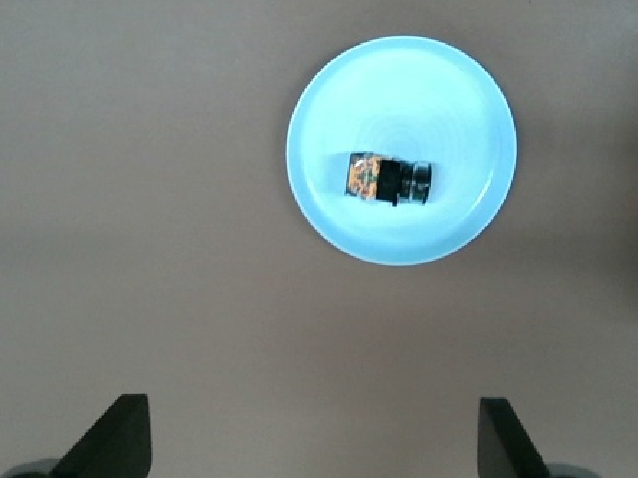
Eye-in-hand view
Prompt: What's the distance from my viewpoint to the spot at (71, 62)? No need to be exact.
Response: About 0.46 metres.

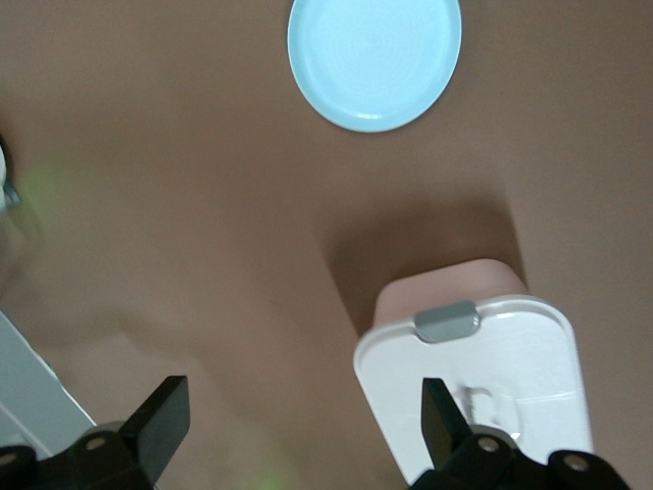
Prompt: What's the distance from my viewpoint to the spot at (332, 425)? No need to be exact.
Response: About 0.73 metres.

